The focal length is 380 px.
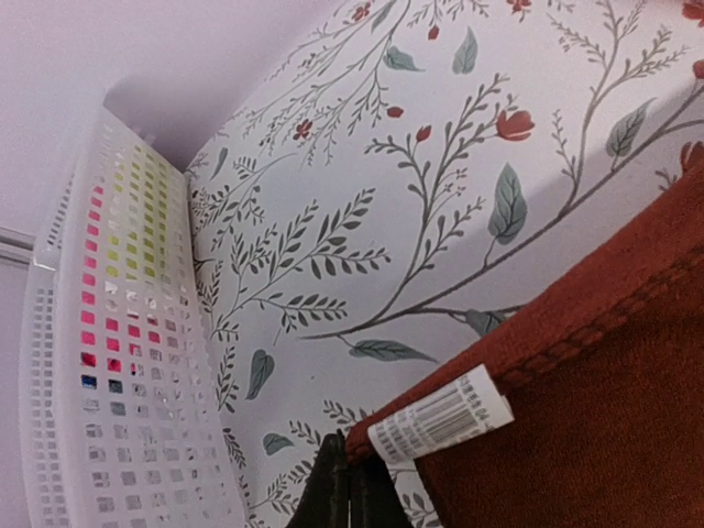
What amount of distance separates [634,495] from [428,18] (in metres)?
0.24

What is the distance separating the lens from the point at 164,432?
0.15 metres

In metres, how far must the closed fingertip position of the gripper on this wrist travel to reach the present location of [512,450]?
0.06

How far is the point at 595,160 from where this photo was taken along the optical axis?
0.365ft

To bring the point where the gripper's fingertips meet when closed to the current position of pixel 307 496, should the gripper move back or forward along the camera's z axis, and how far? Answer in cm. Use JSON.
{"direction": "back", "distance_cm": 3.0}

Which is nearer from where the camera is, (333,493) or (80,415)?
(333,493)

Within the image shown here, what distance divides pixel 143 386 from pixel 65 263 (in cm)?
6.9

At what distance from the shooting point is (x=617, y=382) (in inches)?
3.79

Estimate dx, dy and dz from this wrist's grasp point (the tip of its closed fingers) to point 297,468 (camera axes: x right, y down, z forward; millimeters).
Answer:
(-25, 50, 69)

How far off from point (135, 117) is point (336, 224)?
22.7 centimetres

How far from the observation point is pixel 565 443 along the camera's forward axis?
101 millimetres

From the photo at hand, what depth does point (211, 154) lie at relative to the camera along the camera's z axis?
0.945 feet

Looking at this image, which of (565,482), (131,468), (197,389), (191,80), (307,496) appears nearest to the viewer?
(307,496)

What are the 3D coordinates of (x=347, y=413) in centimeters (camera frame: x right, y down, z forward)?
(-0.1, 6.7, 15.4)

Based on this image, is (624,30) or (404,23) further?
(404,23)

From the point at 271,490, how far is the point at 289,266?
121mm

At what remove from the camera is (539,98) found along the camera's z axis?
0.13 m

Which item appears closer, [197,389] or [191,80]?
[197,389]

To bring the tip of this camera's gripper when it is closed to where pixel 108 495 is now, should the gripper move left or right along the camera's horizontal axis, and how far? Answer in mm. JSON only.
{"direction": "left", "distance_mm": 94}

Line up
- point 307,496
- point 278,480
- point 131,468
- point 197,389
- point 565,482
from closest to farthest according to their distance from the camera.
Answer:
1. point 307,496
2. point 565,482
3. point 131,468
4. point 278,480
5. point 197,389

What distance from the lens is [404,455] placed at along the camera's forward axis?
73 mm

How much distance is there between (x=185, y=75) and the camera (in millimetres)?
261

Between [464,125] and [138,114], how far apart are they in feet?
0.89

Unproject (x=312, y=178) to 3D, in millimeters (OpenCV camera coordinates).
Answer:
(-19, -43, 200)

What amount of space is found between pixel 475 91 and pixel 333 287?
111mm

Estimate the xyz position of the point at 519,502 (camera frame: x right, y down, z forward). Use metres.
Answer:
(0.061, 0.086, 0.104)

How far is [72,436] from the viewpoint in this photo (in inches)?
4.04
